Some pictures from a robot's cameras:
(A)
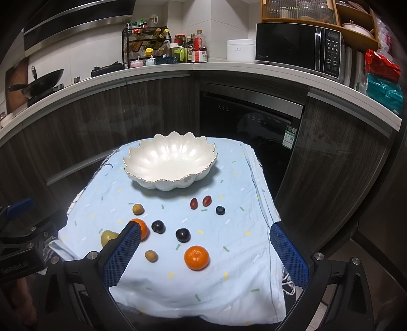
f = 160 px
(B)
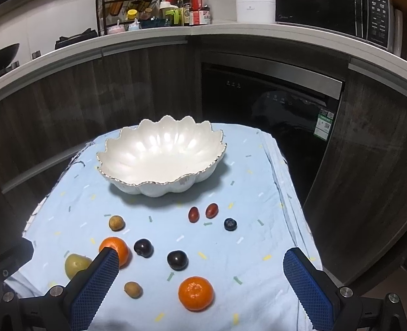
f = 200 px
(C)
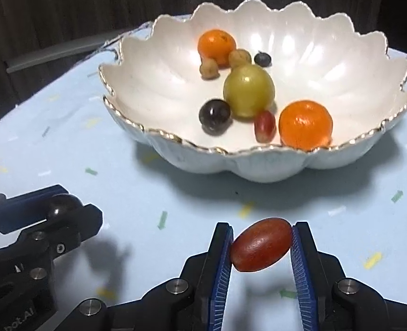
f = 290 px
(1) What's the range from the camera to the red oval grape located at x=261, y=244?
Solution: 112 millimetres
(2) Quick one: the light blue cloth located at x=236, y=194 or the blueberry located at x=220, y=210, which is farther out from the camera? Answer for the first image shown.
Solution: the light blue cloth
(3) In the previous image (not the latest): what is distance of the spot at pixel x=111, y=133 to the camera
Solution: 628 millimetres
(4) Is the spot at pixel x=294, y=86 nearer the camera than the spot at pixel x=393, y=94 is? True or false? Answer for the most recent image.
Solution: false
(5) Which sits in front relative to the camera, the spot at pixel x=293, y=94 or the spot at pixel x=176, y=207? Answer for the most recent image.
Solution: the spot at pixel x=176, y=207
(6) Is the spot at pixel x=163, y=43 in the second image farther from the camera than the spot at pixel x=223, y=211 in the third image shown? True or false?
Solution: true
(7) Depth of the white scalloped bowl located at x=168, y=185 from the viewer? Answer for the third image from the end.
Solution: 367 millimetres
